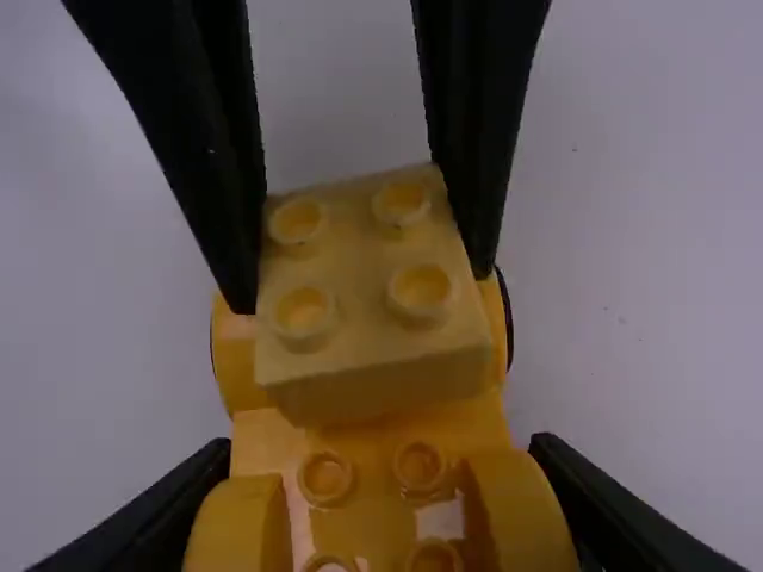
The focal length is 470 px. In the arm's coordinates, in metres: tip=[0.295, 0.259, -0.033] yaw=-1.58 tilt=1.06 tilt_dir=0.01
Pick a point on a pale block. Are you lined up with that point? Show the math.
Pale block: pixel (364, 279)
Going straight down, the gripper lands at: (386, 462)
Error right in the picture ≈ -0.002 m
Error up in the picture ≈ 0.018 m
Picture right, in the arm's axes = (cos(yaw), sin(yaw)) = (cos(-1.58), sin(-1.58)) = (-0.009, -1.000)
Picture up, in the arm's axes = (-sin(yaw), cos(yaw)) = (1.000, -0.009)
Move = error right × picture right + error up × picture up = -0.002 × (-0.009, -1.000) + 0.018 × (1.000, -0.009) = (0.018, 0.002) m
Target = tip + move = (0.295, 0.259) + (0.018, 0.002) = (0.313, 0.261) m
Length of the move = √(0.018² + 0.002²) = 0.018 m
Lined up (within 0.02 m)? 0.018 < 0.02, so yes
